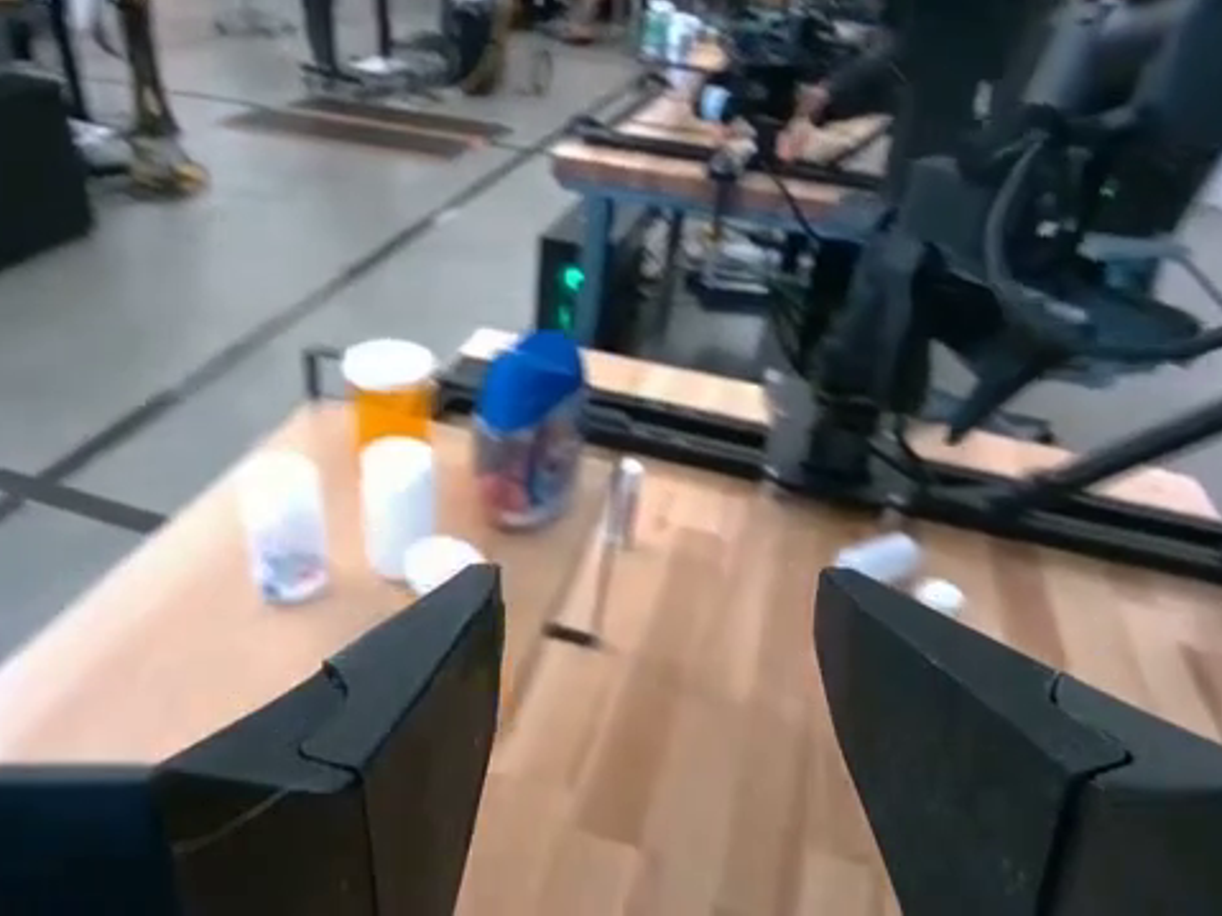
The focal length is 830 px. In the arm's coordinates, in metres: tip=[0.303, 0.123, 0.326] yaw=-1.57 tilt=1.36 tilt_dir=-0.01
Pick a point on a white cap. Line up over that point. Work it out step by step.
White cap: at (386, 366)
Where the gripper would land: below the image
Error right in the image: about -0.114 m
Error up in the image: about 0.310 m
Image right, in the arm's axes = (cos(yaw), sin(yaw)) = (cos(-1.57), sin(-1.57)) = (0.001, -1.000)
Image up, in the arm's axes = (-sin(yaw), cos(yaw)) = (1.000, 0.001)
Move = error right * image right + error up * image up = -0.114 * (0.001, -1.000) + 0.310 * (1.000, 0.001) = (0.310, 0.114) m
Goal = tip + move = (0.303, 0.123) + (0.310, 0.114) = (0.613, 0.237) m
Length of the move = sqrt(0.310^2 + 0.114^2) = 0.330 m
Lined up to begin with (within 0.02 m)? 0.330 >= 0.02, so no
